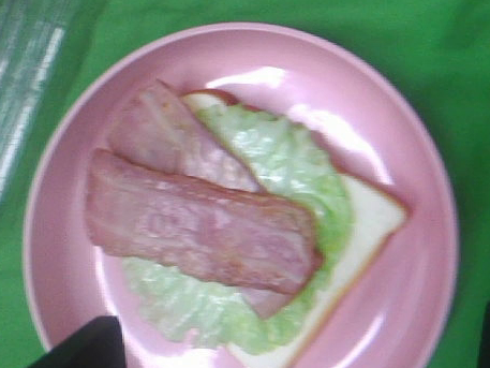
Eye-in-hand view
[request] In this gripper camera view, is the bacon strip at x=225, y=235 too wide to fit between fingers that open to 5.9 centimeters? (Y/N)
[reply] N
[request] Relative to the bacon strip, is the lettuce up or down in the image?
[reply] Up
